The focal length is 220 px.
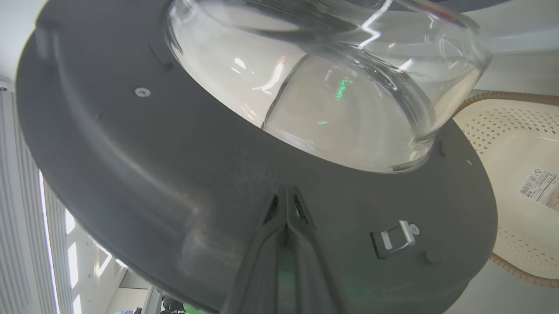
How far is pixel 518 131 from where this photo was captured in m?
0.339
